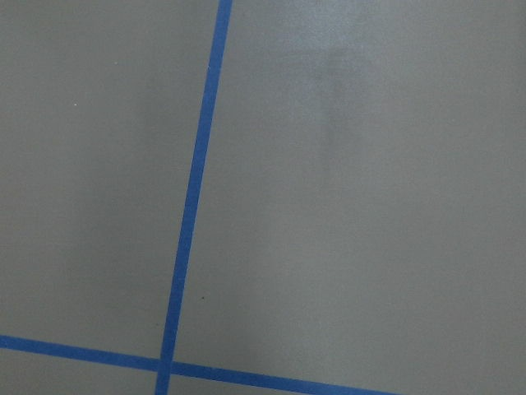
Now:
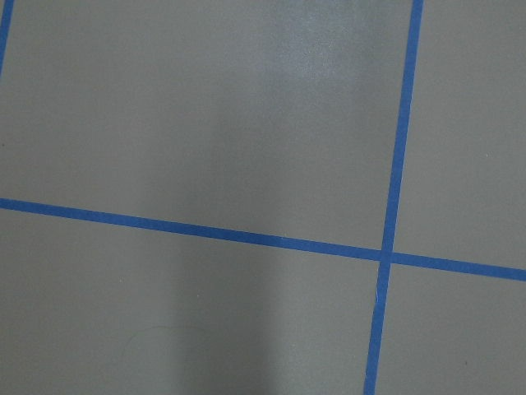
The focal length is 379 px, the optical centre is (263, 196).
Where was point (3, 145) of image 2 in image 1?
[197, 295]
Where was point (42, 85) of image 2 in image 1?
[248, 219]
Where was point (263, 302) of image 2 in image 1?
out of view
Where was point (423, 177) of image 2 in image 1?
out of view
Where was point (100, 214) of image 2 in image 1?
[324, 384]
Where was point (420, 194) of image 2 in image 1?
out of view
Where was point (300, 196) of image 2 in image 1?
out of view
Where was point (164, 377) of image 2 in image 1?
out of view
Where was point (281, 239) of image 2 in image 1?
out of view
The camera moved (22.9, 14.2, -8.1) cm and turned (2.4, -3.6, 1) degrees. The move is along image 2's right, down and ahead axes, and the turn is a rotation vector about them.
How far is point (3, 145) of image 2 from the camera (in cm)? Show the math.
In image 1: (197, 295)
Lens distortion: small
With the camera's turn undone = (197, 295) rotated by (-2.4, 3.6, -1) degrees = (223, 312)
Parallax in x = 223 − 3 = 220 px
Pixels from centre = 223 − 263 = -40 px
Depth = (focal length × move right − pixels from centre × move ahead) / parallax = (379 × 22.9 − (-40) × (-8.1)) / 220 = (8679.1 − 324) / 220 = 8355.1 / 220 = 38.0 cm
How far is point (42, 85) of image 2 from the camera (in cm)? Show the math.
In image 1: (248, 219)
Lens distortion: small
With the camera's turn undone = (248, 219) rotated by (-2.4, 3.6, -1) degrees = (272, 235)
Parallax in x = 272 − 42 = 230 px
Pixels from centre = 272 − 263 = 9 px
Depth = (focal length × move right − pixels from centre × move ahead) / parallax = (379 × 22.9 − 9 × (-8.1)) / 230 = (8679.1 − (-72.9)) / 230 = 8752 / 230 = 38.1 cm
